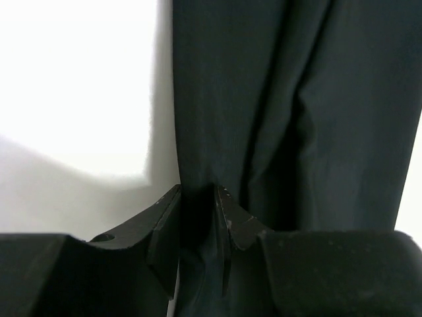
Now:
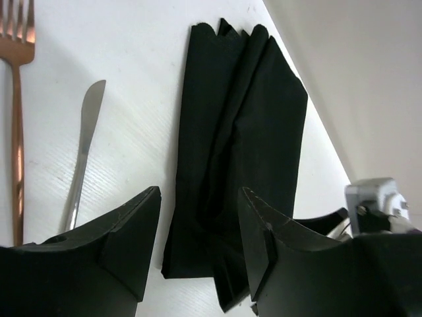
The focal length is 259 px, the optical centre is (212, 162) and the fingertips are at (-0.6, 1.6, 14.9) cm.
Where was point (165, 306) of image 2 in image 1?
out of view
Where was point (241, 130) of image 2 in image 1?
[312, 108]
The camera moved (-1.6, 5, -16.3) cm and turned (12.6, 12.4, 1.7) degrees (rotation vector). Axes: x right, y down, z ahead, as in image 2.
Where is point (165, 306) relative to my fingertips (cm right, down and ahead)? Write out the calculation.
Match in image 1: out of view, so can't triangulate
Depth: about 27.0 cm
Right of the camera: about -5.0 cm
Down from the camera: about 15.2 cm
Offset = (right, down, depth) - fingertips = (-5.0, 15.2, 27.0) - (-0.6, 1.6, 14.9) = (-4.4, 13.6, 12.1) cm
Would the fingertips close on that exact spot? no
